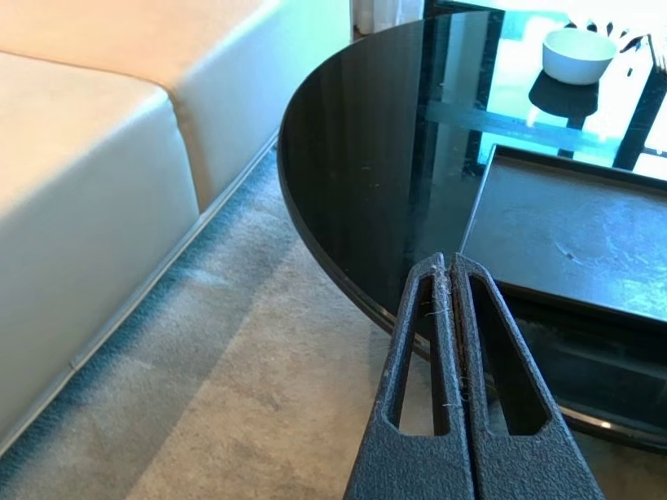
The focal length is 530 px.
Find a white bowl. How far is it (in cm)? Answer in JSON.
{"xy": [581, 51], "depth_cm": 87.4}
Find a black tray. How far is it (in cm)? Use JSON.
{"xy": [664, 259], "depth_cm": 55.2}
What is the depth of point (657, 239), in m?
0.574
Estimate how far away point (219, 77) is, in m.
0.942
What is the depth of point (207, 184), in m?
1.016
